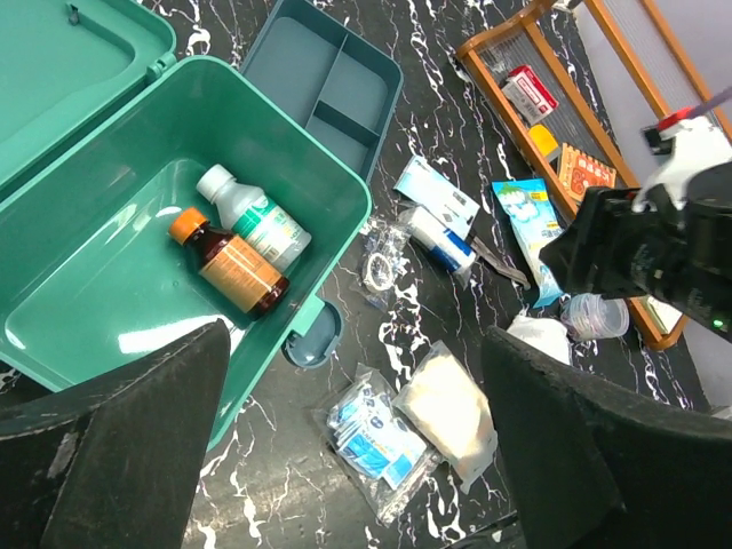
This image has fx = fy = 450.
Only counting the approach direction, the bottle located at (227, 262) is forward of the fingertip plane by 5.7in.
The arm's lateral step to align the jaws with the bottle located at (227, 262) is 3.9in to the left.
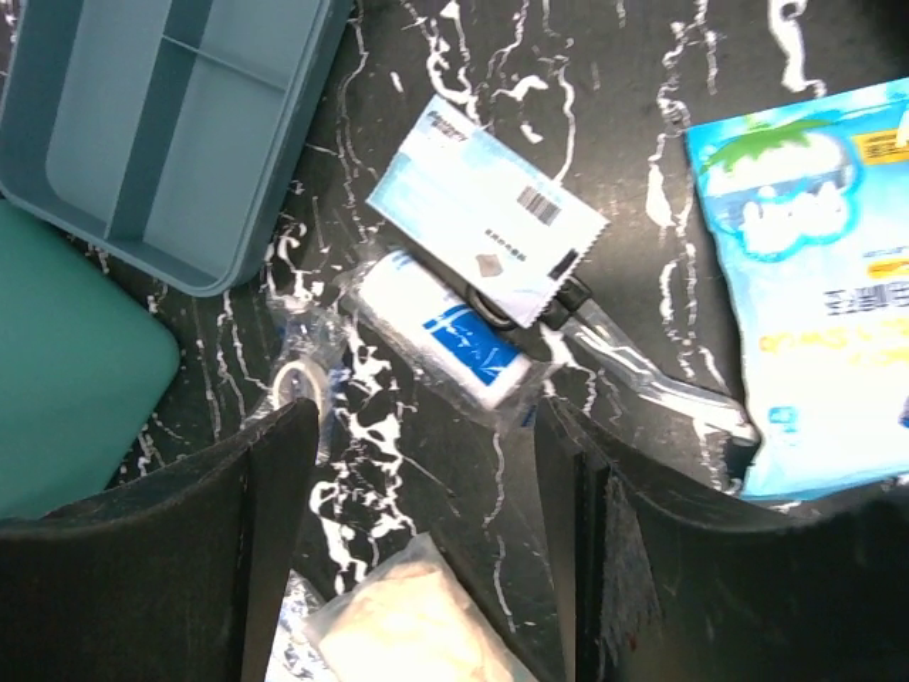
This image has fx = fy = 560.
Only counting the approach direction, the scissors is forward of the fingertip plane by 3.6in.
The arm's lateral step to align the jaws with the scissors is 2.5in to the right.
